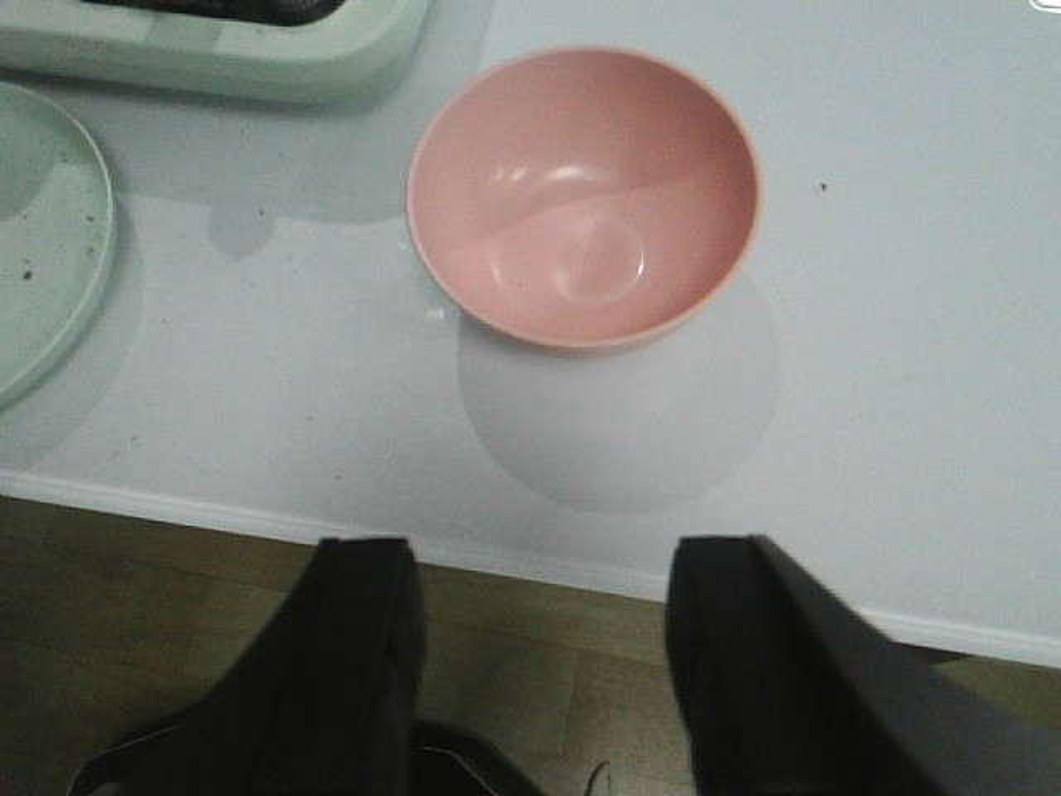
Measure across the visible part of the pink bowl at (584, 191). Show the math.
Actual span ~ 12.9 cm
Edges: (479, 78), (685, 314)
Span in pixels = sqrt((685 - 479)**2 + (314 - 78)**2) = 313 px
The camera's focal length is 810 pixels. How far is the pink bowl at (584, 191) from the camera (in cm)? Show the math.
Depth = focal length * actual span / span in pixels = 810 * 12.9 / 313 = 33.4 cm
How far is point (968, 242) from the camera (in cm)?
35.5
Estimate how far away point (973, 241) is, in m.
0.355
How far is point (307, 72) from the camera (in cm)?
34.2
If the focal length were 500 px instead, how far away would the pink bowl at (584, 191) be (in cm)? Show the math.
Depth = focal length * actual span / span in pixels = 500 * 12.9 / 313 = 20.6 cm
